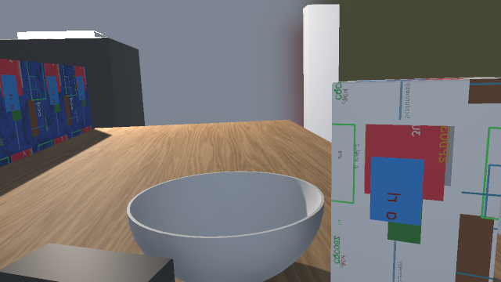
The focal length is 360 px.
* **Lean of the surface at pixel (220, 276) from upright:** 33°
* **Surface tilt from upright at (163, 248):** 11°
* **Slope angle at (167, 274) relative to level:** 90°
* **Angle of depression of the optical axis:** 10°
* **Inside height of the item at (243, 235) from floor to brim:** 2.7 inches
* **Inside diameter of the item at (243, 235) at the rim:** 6.7 inches
